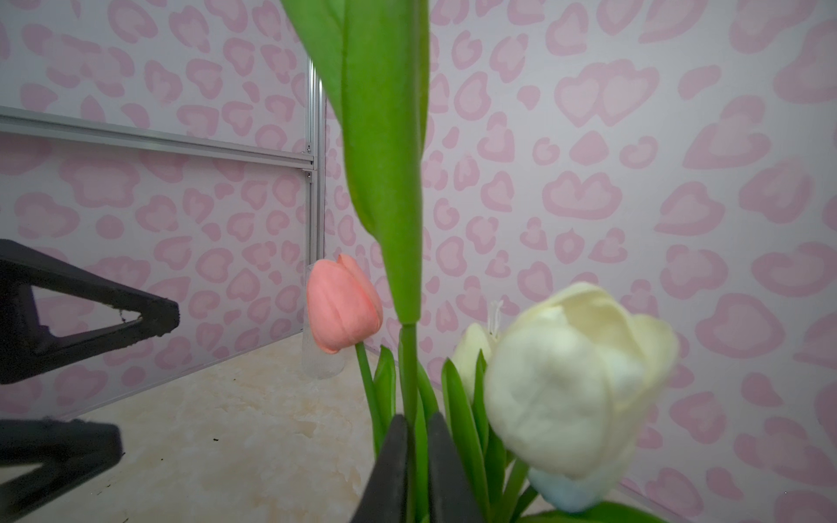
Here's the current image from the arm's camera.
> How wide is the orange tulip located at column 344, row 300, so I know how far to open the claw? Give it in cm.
3.4 centimetres
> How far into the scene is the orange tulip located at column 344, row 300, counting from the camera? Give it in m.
0.143 metres
